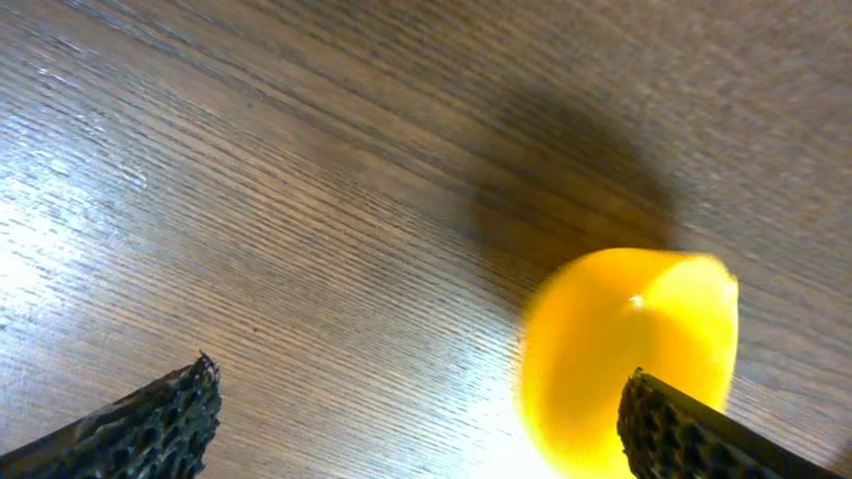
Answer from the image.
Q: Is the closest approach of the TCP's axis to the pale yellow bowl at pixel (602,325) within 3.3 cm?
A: no
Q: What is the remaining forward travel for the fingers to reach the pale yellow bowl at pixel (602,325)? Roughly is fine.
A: 3 cm
